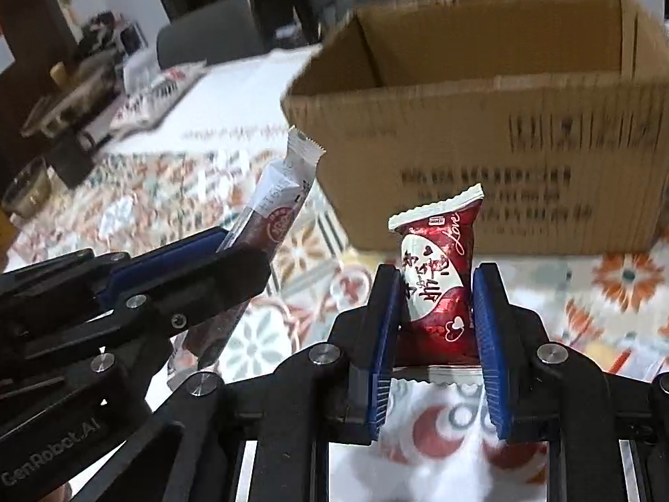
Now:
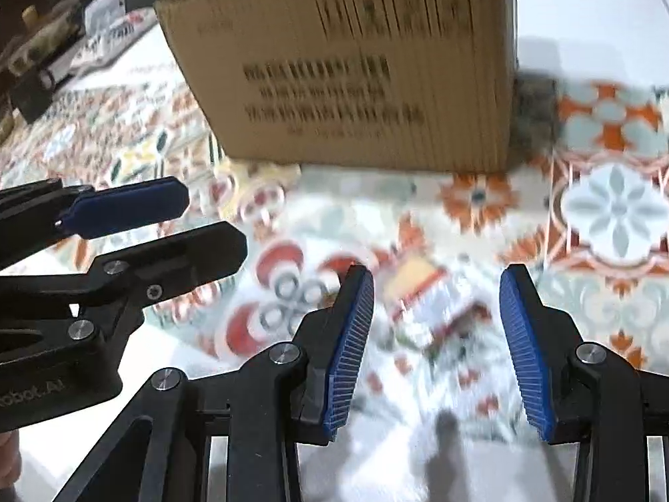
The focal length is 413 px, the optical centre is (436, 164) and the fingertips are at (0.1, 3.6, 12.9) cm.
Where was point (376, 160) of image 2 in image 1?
[531, 250]
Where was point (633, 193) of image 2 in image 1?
out of view
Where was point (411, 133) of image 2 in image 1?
[575, 228]
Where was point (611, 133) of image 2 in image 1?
out of view
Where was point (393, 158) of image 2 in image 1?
[551, 249]
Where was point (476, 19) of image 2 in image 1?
[661, 135]
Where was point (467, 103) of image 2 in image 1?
[635, 200]
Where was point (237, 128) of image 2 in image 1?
[375, 223]
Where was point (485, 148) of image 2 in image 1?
[639, 233]
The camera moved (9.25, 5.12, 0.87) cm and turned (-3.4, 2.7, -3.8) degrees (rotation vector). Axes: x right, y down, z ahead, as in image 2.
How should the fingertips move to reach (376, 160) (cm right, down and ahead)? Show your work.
Match in image 1: (531, 250)
Lens distortion: small
Without the rotation = (531, 250) rotated by (3.4, -2.7, 3.8) degrees = (505, 229)
Disparity in x = 505 - 376 = 129 px
Pixels from centre = 505 - 436 = 69 px
Depth = (focal length * move right - pixels from centre * move ahead) / disparity = (413 * 9.25 - 69 * 0.87) / 129 = (3820.25 - 60.03) / 129 = 3760.22 / 129 = 29.1 cm
Right of the camera = (x - centre x) * depth / focal length = (376 - 436) * 29.1 / 413 = -4.2 cm
Down from the camera = (y - centre y) * depth / focal length = (160 - 164) * 29.1 / 413 = -0.3 cm
From the fingertips = (right, down, depth) - fingertips = (-4.2, -0.3, 29.1) - (0.1, 3.6, 12.9) = (-4.3, -3.9, 16.2) cm
Is that point where the fingertips would close? no
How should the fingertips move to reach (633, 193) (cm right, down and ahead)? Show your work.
Match in image 1: out of view, so can't triangulate
Depth ≈ 24.9 cm
Right of the camera ≈ 13.0 cm
Down from the camera ≈ 1.9 cm
From the fingertips = (right, down, depth) - fingertips = (13.0, 1.9, 24.9) - (0.1, 3.6, 12.9) = (12.9, -1.7, 12.0) cm
Is that point where the fingertips would close? no
